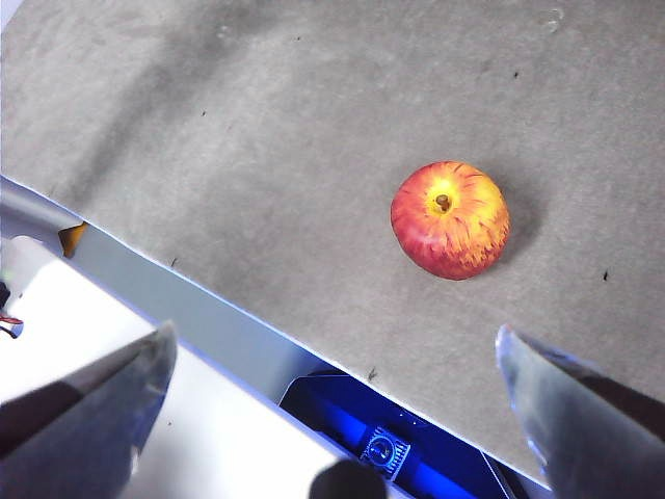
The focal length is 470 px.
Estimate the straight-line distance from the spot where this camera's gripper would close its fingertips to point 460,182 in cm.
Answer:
17.5

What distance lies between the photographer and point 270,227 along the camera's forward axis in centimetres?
40.5

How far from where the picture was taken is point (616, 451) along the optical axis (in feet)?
0.288

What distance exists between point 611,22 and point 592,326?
22.4cm

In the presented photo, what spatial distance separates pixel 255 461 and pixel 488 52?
358mm

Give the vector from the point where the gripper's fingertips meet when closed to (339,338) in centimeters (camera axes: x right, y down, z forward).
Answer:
(-0.1, 4.1, 21.4)

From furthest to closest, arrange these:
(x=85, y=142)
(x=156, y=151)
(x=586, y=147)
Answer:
(x=85, y=142)
(x=156, y=151)
(x=586, y=147)

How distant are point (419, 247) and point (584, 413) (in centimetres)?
18.8

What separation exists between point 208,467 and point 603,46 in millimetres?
421

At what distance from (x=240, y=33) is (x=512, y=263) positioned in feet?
1.228

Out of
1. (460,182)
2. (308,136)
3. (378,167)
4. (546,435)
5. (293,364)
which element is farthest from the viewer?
(293,364)

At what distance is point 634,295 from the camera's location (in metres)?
0.281

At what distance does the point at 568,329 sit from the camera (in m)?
0.289

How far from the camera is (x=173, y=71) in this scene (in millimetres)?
526

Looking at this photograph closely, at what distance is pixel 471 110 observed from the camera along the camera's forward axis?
1.190ft

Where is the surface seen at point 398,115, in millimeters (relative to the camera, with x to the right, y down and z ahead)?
(48, -109, 388)

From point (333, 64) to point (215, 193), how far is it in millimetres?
162

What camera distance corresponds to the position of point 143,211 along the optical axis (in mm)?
471

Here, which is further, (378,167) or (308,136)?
(308,136)

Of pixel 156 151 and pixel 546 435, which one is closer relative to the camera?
pixel 546 435

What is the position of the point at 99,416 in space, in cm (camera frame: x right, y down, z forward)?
(-4.8, 3.4, 9.4)

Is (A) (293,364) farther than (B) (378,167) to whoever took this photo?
Yes

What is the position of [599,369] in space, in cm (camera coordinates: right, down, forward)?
(15.1, 7.1, 27.6)

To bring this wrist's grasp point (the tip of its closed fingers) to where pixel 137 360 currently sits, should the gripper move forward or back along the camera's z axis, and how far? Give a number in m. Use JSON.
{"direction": "back", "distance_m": 0.027}

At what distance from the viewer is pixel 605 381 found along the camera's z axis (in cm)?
10.1

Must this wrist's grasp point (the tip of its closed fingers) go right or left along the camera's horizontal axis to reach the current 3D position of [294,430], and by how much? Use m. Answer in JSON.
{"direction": "left", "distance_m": 0.033}

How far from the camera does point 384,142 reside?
1.262 feet
